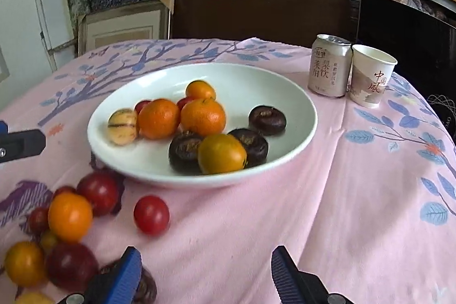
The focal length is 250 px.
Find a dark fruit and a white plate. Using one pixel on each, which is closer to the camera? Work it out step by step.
Dark fruit: at (268, 121), depth ≈ 25.0 cm
White plate: at (243, 87), depth ≈ 33.5 cm
Depths: 25.0 < 33.5
Answer: dark fruit
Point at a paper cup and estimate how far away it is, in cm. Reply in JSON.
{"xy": [373, 67], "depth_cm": 26.3}
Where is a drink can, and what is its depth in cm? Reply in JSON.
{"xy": [332, 52], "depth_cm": 28.8}
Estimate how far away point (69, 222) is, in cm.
16.3
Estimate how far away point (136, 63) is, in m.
0.482
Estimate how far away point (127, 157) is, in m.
0.249
